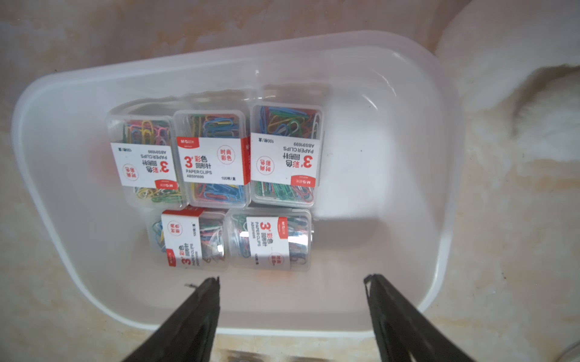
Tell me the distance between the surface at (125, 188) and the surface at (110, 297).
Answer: 7.8 cm
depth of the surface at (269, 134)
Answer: 14.0 cm
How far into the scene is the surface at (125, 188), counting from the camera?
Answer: 16.4 cm
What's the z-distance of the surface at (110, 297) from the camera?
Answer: 15.3 cm
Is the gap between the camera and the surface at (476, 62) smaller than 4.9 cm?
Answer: No
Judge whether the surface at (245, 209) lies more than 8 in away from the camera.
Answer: No
